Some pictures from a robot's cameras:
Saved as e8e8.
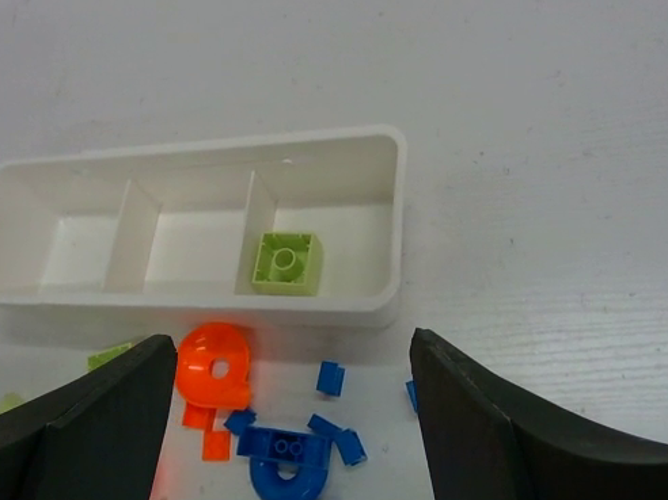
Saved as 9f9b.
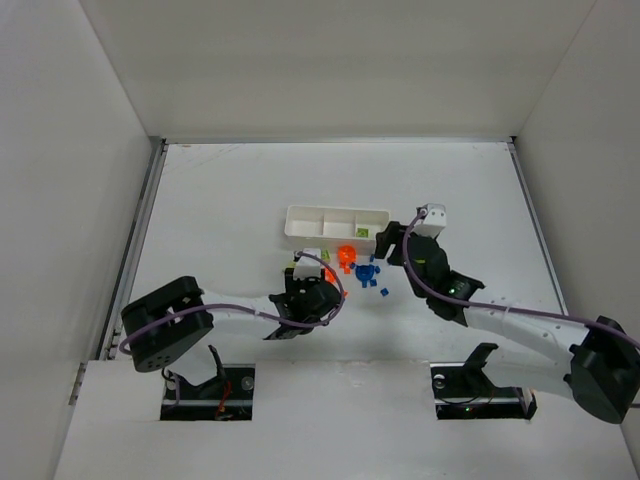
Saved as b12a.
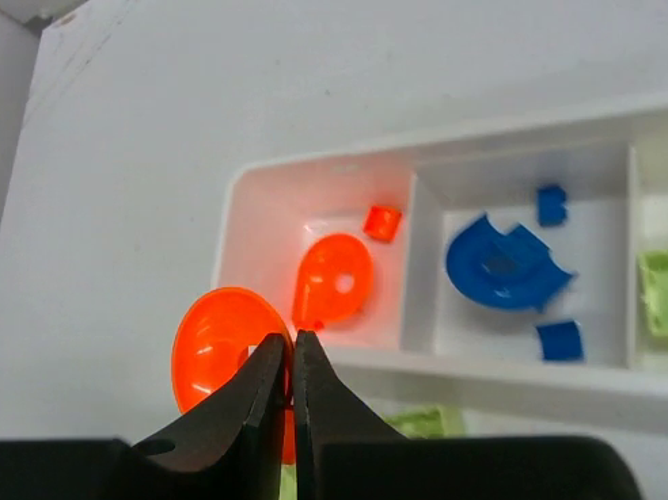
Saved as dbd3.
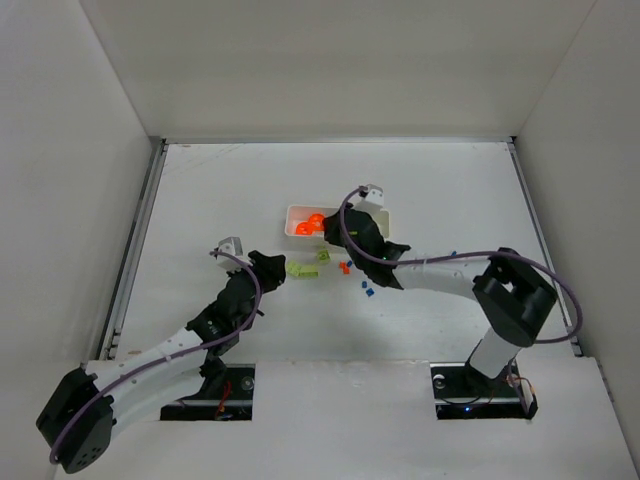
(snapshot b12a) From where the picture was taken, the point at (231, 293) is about sixteen centimetres away.
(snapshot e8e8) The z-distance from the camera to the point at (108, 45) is forty-six centimetres.
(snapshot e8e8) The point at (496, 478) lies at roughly eight centimetres from the camera.
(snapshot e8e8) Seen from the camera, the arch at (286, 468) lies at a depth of twenty-eight centimetres.
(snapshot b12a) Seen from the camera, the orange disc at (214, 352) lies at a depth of fifteen centimetres.
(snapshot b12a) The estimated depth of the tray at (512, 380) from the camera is eighteen centimetres.
